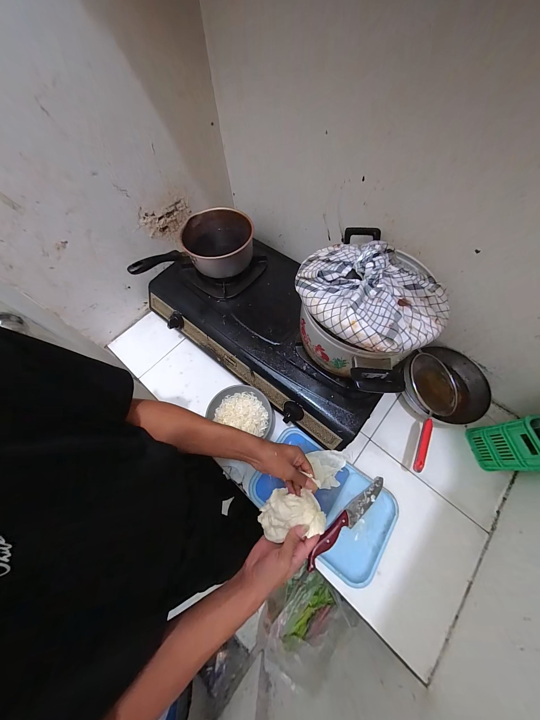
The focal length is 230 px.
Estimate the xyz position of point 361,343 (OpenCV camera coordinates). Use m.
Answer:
(0.131, -0.023, 0.333)

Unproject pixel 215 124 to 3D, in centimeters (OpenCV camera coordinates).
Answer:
(-13.2, -57.0, 56.3)

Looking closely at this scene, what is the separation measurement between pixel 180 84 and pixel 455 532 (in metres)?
1.110

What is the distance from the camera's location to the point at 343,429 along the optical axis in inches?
19.76

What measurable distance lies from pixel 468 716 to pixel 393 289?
0.652 metres

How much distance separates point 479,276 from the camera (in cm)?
45.8

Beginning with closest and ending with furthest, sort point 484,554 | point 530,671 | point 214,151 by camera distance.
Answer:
point 530,671 < point 484,554 < point 214,151

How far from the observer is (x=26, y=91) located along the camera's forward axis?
1.173ft

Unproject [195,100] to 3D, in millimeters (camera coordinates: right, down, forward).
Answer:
(-165, -573, 514)

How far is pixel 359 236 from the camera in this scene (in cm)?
50.3

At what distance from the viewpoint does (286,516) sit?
0.393 metres

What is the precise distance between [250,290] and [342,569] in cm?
68.3

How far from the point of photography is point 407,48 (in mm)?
336

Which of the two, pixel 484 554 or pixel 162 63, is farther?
pixel 484 554

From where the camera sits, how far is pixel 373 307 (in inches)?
13.40

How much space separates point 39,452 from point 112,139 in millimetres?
571

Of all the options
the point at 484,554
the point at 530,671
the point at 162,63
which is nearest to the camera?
the point at 530,671

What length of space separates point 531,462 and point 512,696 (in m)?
0.341

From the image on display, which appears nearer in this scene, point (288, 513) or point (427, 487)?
point (288, 513)

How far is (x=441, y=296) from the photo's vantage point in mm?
381

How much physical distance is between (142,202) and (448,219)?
0.664m

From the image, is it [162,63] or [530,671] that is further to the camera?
[162,63]

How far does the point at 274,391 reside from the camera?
22.46 inches
